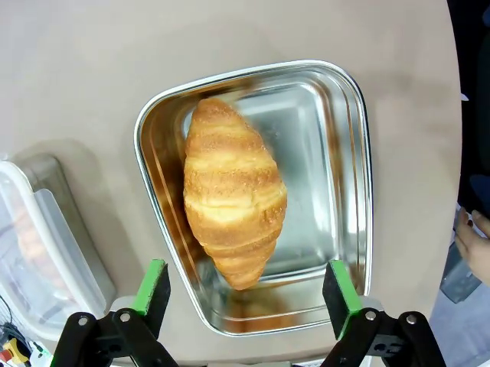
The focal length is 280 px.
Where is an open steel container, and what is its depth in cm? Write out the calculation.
Location: (338, 153)
Edge pixels: (157, 221), (371, 180)
Size in pixels = √((371 - 157)² + (221 - 180)²) = 218 px
Physical size ≈ 13.1 cm
Distance from the camera = focal length × physical size / size in pixels = 280 × 13.1 / 218 = 16.8 cm
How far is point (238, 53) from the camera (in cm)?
17.7
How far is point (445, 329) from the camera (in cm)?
151.0
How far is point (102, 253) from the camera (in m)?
0.243
